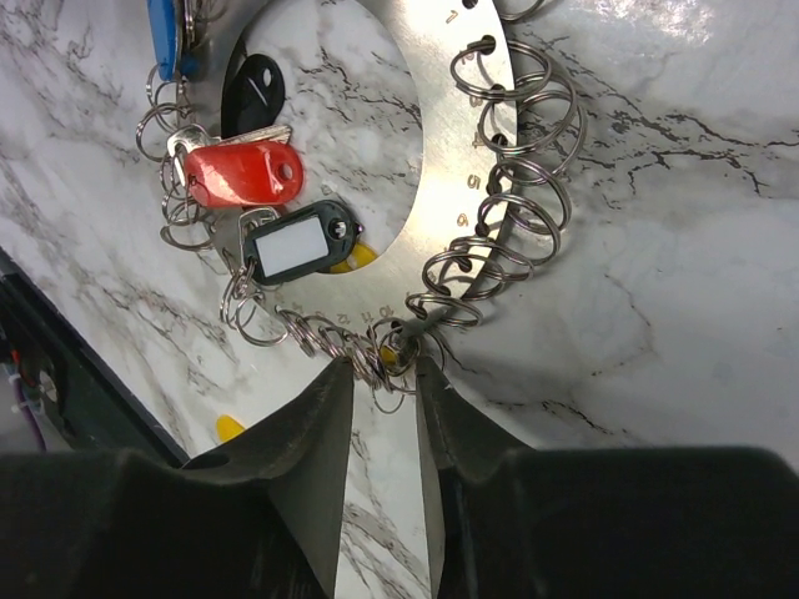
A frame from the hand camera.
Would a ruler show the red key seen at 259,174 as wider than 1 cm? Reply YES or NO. YES
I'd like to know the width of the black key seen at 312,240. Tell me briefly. Roughly 2.1 cm.
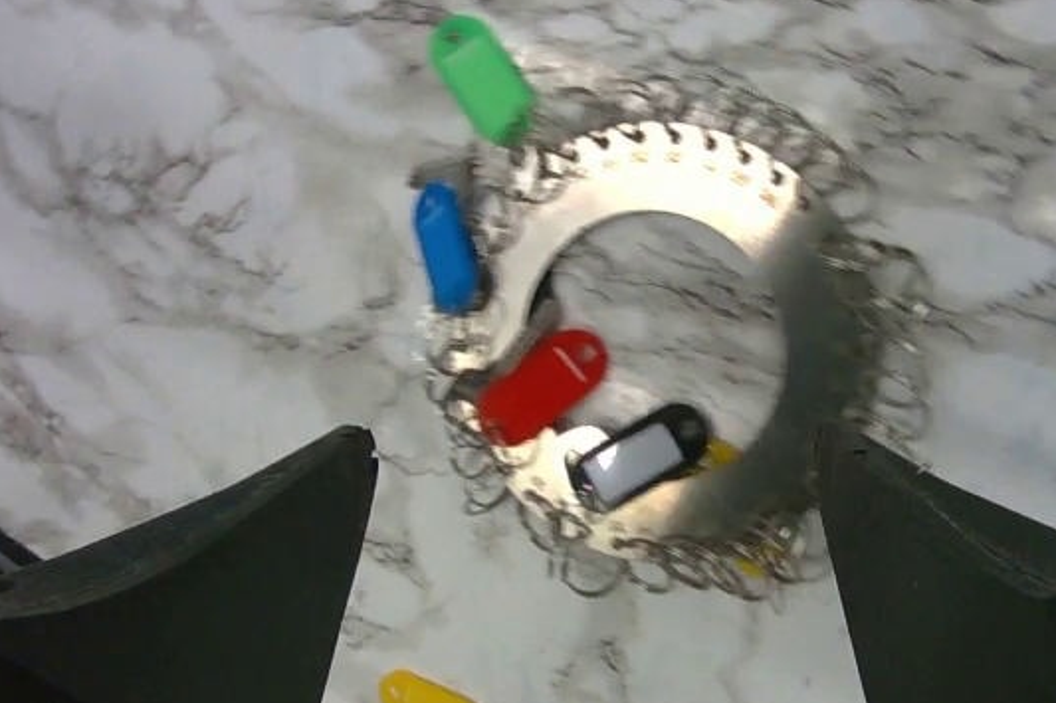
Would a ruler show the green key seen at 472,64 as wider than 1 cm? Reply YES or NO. YES
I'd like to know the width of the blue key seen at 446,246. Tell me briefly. Roughly 1.8 cm.
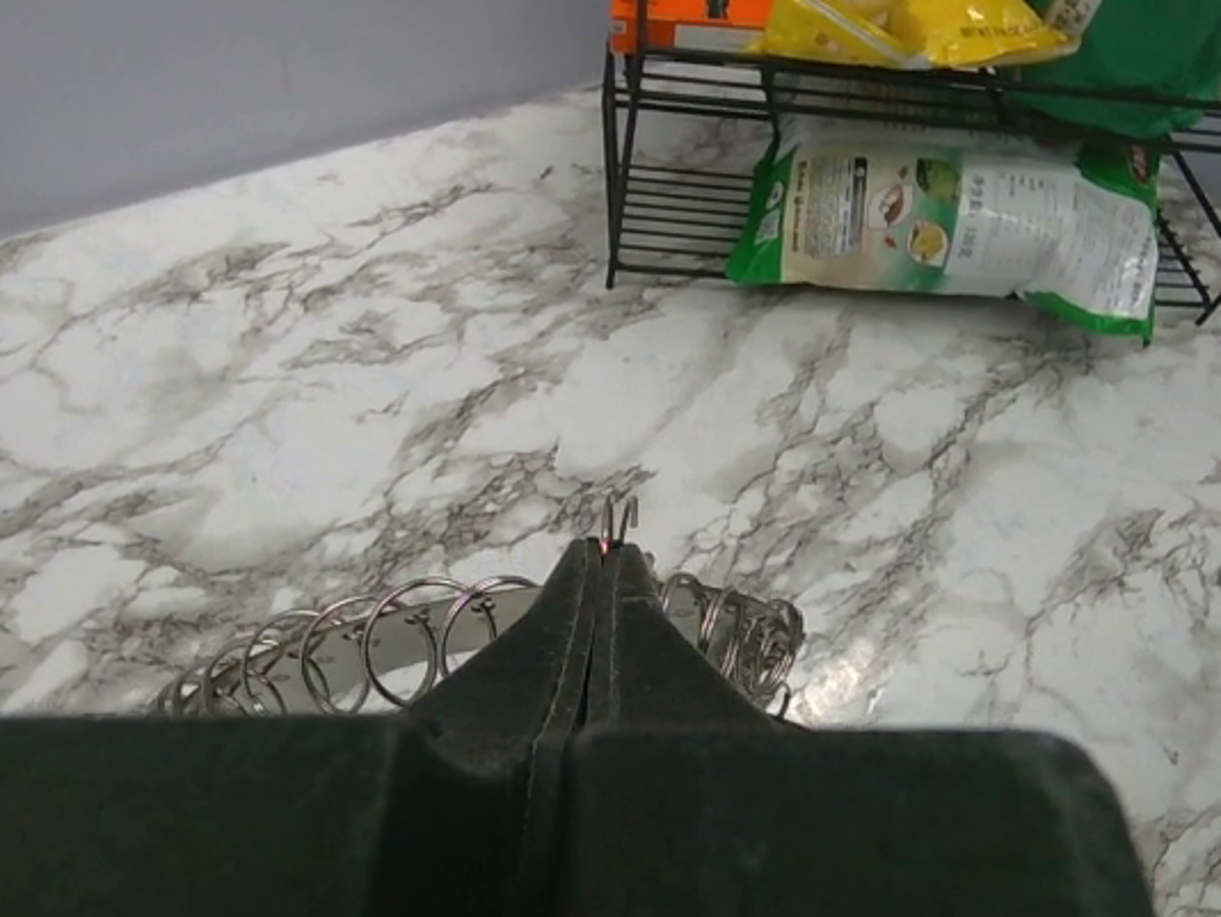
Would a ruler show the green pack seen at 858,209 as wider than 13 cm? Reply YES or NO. NO
